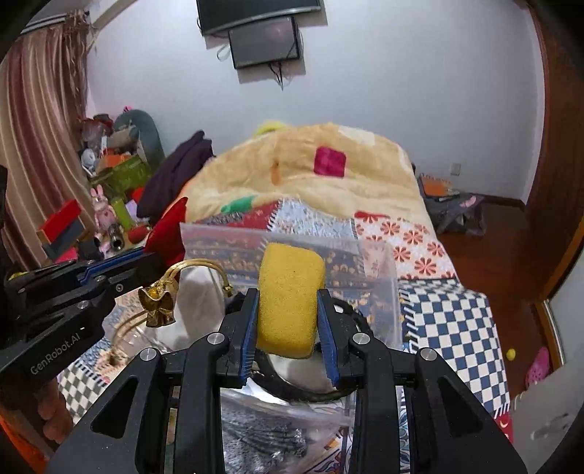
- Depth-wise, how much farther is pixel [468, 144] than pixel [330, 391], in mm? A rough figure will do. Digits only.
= 905
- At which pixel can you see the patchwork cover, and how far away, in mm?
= [449, 328], 187 millimeters
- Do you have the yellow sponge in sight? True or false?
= True.
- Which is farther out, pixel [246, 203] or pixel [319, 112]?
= pixel [319, 112]
